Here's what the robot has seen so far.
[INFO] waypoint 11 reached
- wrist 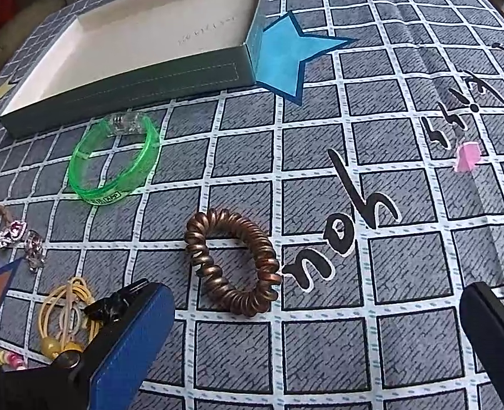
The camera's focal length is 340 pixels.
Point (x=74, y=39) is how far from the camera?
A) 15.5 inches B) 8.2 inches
A
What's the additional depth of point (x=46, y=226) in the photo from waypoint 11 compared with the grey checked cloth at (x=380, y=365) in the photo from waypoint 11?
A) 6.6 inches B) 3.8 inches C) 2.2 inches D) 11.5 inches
B
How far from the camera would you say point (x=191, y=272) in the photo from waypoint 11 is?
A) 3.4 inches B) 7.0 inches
B
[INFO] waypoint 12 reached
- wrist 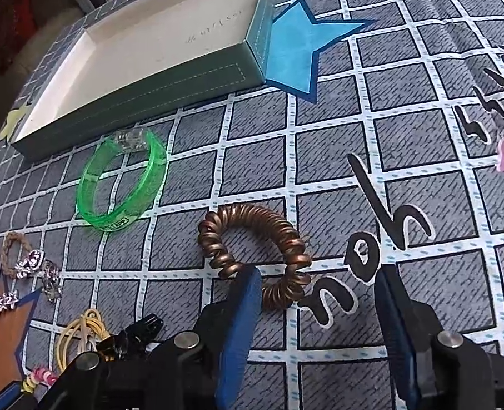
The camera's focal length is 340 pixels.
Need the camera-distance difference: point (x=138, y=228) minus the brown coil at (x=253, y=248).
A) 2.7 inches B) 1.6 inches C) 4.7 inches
B
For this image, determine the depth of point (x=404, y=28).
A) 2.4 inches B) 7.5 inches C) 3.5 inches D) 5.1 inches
B
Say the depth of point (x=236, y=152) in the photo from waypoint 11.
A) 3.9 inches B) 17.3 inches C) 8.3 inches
C
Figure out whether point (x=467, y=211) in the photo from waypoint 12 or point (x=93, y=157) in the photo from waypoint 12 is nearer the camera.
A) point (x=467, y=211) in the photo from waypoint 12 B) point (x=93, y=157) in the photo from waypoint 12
A
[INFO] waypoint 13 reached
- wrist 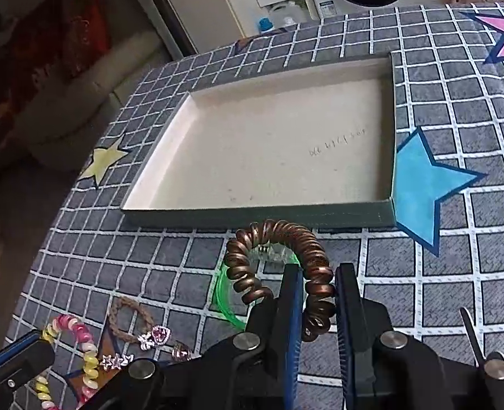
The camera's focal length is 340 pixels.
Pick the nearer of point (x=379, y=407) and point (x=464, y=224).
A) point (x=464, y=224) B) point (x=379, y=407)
B
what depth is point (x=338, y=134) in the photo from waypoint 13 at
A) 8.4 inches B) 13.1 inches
B
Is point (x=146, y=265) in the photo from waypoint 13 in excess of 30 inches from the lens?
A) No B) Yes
A
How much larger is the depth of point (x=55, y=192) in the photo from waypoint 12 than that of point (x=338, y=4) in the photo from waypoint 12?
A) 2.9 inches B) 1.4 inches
B
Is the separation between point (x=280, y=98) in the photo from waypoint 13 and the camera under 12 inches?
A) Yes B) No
B
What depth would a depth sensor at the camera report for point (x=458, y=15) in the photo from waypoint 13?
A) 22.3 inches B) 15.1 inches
B
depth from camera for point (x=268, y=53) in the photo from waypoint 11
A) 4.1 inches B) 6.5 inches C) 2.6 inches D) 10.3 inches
D
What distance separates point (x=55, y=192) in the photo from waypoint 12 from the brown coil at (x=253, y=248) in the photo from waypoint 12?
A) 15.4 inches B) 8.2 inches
B
